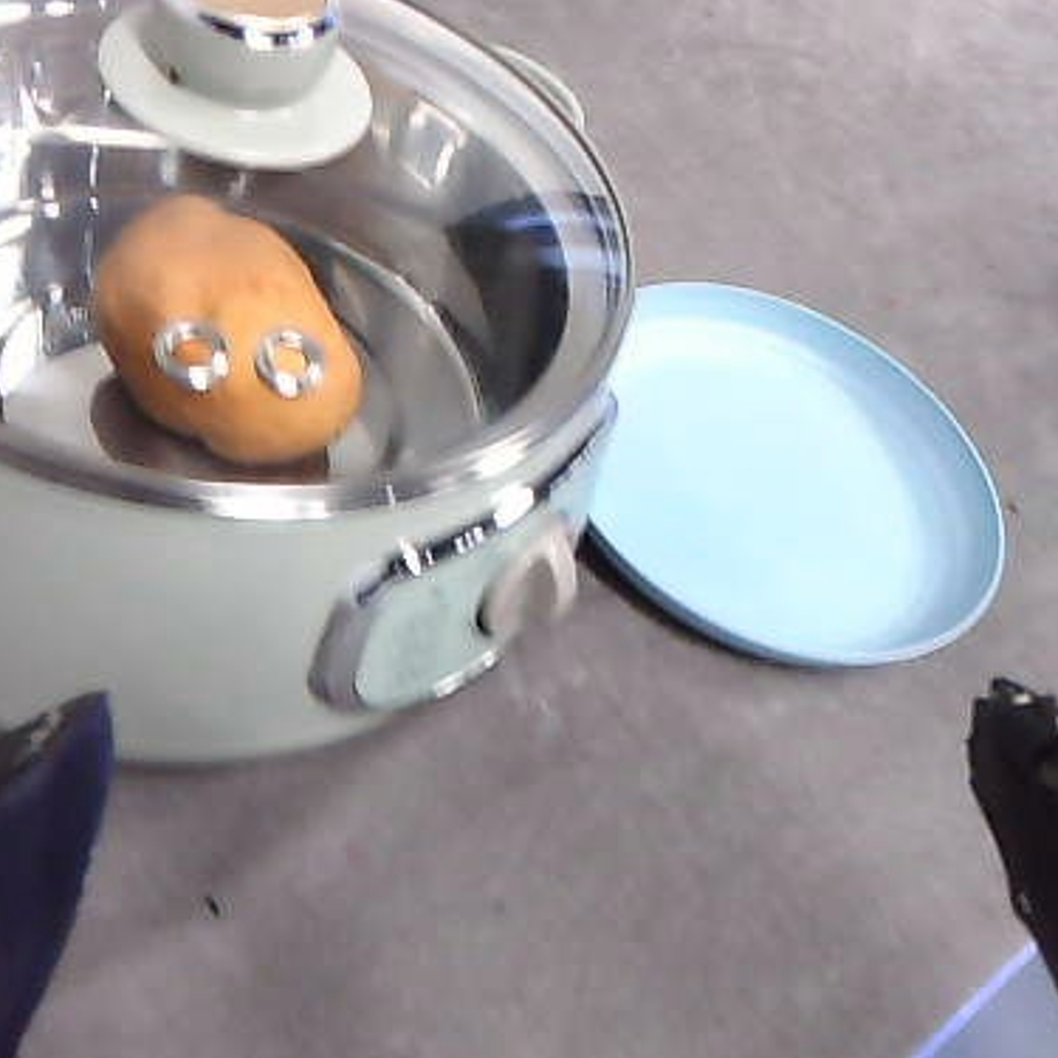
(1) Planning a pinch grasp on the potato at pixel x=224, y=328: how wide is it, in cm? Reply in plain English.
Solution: Width-wise, the potato at pixel x=224, y=328 comes in at 6.6 cm.
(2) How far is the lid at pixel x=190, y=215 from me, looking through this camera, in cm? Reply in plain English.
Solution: The depth of the lid at pixel x=190, y=215 is 39.7 cm.
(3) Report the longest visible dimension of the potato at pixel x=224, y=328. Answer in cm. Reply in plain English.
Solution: The longest visible dimension of the potato at pixel x=224, y=328 is 9.5 cm.
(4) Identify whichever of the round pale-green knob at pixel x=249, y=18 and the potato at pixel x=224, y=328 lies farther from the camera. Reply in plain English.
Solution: Of the round pale-green knob at pixel x=249, y=18 and the potato at pixel x=224, y=328, the one with the larger depth is the potato.
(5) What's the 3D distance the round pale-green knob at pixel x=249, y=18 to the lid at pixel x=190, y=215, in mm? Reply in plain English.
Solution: Going straight from the round pale-green knob at pixel x=249, y=18 to the lid at pixel x=190, y=215 covers 95 mm.
